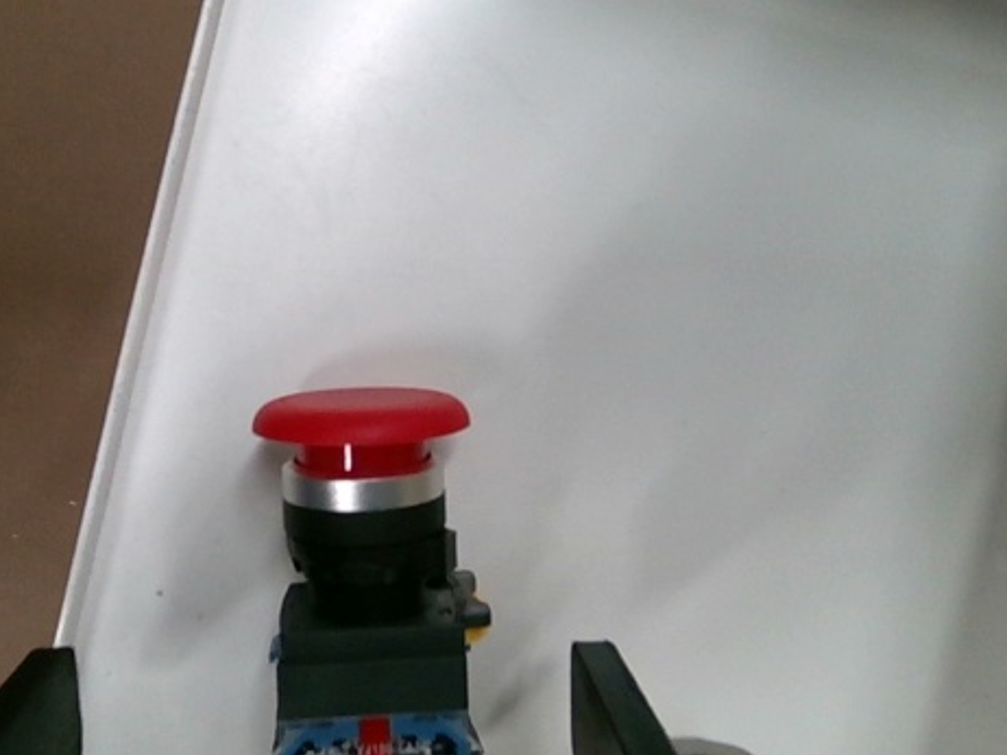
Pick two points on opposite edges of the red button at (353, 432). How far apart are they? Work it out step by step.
True size ≈ 3.8 cm
Endpoints: (256, 432), (452, 432)
Size in pixels = 452 − 256 = 196 px
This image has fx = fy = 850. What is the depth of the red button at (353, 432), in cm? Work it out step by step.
Distance from the camera = focal length × true size ÷ size in pixels = 850 × 3.8 ÷ 196 = 16.5 cm
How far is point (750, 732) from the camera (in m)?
0.192
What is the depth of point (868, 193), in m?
0.195
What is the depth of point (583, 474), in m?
0.191
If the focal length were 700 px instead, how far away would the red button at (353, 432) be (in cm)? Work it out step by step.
Distance from the camera = focal length × true size ÷ size in pixels = 700 × 3.8 ÷ 196 = 13.6 cm
